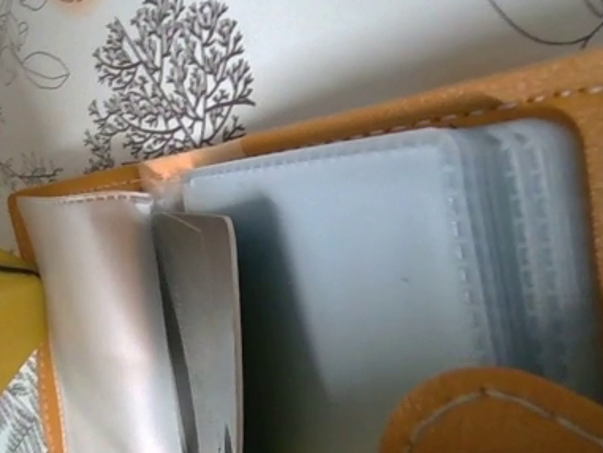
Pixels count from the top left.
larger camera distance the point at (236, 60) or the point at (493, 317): The point at (236, 60)
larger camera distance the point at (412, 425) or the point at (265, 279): The point at (265, 279)
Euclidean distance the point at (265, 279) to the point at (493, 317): 1.4 inches
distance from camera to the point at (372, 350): 3.1 inches
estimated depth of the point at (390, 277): 2.9 inches
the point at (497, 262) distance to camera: 2.6 inches
